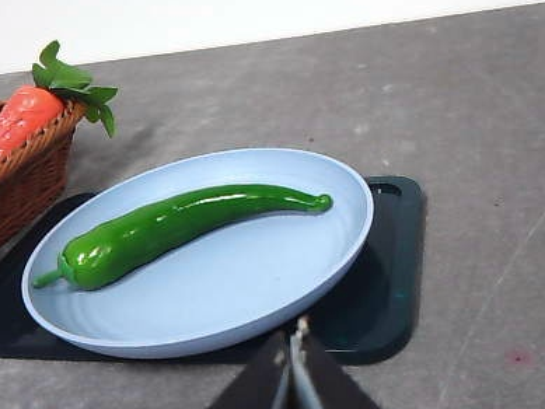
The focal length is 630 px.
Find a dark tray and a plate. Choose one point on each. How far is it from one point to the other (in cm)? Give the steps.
Dark tray: at (366, 317), depth ~ 31.1 cm
Plate: at (241, 279), depth ~ 35.3 cm
Offset in the image plane ~ 6.7 cm
Depth offset = 35.3 - 31.1 = 4.2 cm
Straight-line distance = sqrt(offset in the image plane**2 + depth offset**2) = sqrt(6.7**2 + 4.2**2) = 7.9 cm
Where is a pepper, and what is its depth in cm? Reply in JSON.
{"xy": [126, 243], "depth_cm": 36.2}
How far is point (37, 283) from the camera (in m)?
0.343
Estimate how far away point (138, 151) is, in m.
0.544
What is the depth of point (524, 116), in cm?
46.1
